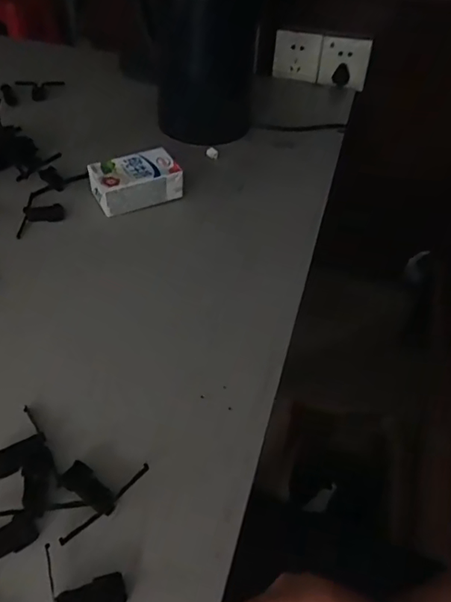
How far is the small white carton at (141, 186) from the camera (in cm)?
69.0
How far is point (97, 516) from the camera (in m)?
0.41
